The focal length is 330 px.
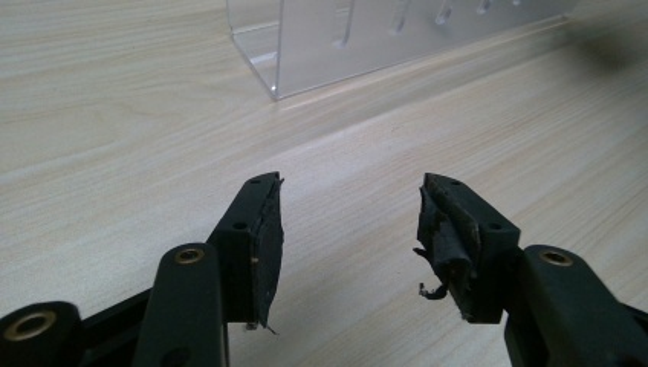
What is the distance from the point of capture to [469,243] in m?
0.078

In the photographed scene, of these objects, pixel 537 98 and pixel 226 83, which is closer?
pixel 226 83

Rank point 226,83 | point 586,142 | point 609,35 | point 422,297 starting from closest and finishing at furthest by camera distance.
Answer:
point 422,297 → point 226,83 → point 586,142 → point 609,35

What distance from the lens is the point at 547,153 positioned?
205 millimetres

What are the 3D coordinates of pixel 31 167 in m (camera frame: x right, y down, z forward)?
(-0.130, -0.007, 0.146)

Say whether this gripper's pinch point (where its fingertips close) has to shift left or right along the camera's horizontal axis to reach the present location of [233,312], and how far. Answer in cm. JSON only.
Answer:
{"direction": "left", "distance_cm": 3.1}

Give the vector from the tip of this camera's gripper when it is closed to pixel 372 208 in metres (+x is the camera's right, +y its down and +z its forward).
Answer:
(0.014, 0.005, 0.049)

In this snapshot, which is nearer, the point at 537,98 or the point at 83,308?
the point at 83,308

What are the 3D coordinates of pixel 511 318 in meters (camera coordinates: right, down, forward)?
(0.041, 0.029, 0.072)

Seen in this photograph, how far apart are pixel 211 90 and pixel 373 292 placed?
0.452ft

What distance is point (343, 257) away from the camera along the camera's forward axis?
147 millimetres

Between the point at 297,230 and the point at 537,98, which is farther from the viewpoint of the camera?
the point at 537,98

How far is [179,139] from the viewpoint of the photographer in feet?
0.544

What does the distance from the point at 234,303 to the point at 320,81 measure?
0.495 feet

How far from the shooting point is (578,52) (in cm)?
27.6

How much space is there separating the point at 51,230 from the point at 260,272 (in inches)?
4.36

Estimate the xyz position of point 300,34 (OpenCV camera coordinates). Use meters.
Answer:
(-0.011, -0.072, 0.159)

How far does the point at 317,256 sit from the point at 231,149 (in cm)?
7.0

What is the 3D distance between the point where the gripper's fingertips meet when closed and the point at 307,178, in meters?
0.056

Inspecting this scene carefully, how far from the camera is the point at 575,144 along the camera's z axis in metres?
0.214

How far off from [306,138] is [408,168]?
58mm

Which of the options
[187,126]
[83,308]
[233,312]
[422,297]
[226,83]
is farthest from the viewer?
[226,83]

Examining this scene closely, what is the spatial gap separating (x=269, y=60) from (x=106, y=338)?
0.179 m

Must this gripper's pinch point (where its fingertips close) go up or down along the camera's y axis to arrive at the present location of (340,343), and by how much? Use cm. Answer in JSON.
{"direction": "down", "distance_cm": 5.4}

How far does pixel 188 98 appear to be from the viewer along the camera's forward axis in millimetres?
181

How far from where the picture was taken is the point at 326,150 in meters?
0.177

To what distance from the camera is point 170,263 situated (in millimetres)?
66
